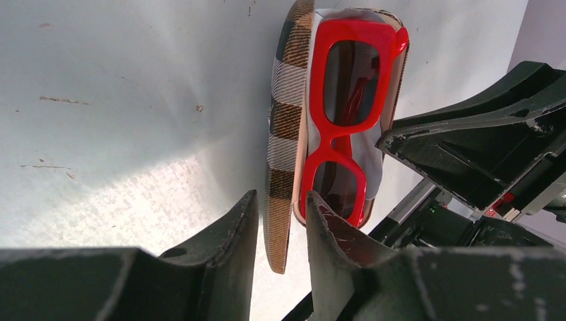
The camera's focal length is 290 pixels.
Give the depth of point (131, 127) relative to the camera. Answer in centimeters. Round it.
about 13 centimeters
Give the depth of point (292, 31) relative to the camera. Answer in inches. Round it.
about 5 inches
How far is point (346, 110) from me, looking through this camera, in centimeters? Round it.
about 16 centimeters
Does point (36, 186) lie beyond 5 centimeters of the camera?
yes
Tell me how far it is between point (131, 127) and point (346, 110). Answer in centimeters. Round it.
about 11 centimeters
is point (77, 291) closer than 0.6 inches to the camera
no
